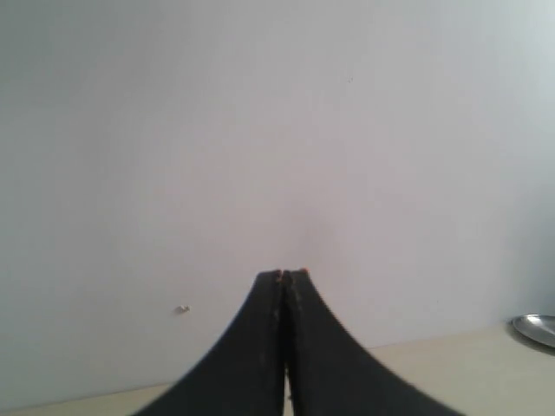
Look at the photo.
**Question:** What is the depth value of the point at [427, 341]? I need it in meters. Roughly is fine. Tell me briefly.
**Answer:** The camera is separated from the point at [427, 341] by 0.92 m.

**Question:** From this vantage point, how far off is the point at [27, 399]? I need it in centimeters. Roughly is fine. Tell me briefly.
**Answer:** From the lens, the point at [27, 399] is about 64 cm away.

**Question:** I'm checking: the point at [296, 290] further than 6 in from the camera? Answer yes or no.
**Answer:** no

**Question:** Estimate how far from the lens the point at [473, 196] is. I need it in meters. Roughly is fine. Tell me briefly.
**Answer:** The point at [473, 196] is at a depth of 0.91 m.

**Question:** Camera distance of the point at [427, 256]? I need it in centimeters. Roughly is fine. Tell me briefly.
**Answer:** The z-distance from the camera to the point at [427, 256] is 90 cm.

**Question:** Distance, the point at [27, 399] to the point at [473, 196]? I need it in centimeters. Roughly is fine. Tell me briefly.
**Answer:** Measured point to point, the point at [27, 399] and the point at [473, 196] are 88 cm apart.

